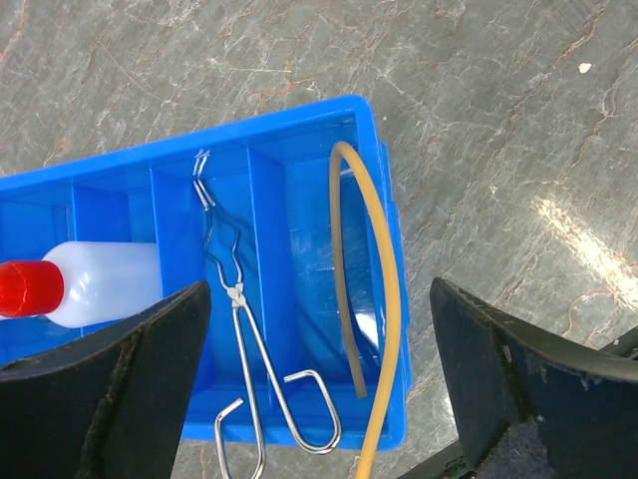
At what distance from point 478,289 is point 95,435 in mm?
254

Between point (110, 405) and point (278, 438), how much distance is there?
0.169 meters

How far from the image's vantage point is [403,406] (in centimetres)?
20.9

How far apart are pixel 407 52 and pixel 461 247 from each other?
15.4cm

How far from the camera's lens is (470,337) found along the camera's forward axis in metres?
0.109

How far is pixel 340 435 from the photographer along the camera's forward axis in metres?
0.214

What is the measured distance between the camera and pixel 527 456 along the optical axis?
3.10 inches

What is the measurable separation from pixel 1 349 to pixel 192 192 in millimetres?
208

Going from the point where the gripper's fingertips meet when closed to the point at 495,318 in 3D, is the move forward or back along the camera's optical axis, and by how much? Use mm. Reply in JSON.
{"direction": "back", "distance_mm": 48}

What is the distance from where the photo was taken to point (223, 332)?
332mm

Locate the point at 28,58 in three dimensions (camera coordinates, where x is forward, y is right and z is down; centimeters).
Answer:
(42.8, -32.7, -20.2)

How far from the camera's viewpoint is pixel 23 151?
0.427m

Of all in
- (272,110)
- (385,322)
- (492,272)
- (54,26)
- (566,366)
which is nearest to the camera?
(566,366)

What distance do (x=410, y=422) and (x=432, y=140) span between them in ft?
0.690

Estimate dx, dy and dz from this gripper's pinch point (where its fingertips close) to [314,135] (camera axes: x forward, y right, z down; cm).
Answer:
(10.5, -0.5, -8.7)

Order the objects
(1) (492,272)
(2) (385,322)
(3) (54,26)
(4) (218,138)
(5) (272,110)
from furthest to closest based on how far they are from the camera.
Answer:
(3) (54,26) > (5) (272,110) > (1) (492,272) > (4) (218,138) > (2) (385,322)

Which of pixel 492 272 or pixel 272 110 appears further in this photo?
pixel 272 110

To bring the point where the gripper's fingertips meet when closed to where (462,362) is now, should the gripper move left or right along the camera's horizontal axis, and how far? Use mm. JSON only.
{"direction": "right", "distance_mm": 42}

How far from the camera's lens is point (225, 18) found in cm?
34.9

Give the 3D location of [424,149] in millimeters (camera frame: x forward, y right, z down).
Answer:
(291, 74, -68)

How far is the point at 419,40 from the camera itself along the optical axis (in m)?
0.294

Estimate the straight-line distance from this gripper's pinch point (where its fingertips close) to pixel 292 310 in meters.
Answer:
0.160

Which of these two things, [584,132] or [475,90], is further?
[475,90]

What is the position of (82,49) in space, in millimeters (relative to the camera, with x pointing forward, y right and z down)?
(403, -253, -200)

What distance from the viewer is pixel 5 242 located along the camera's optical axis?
34.1cm

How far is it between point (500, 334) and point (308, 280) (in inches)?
8.93

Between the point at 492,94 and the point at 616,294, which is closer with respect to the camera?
the point at 616,294
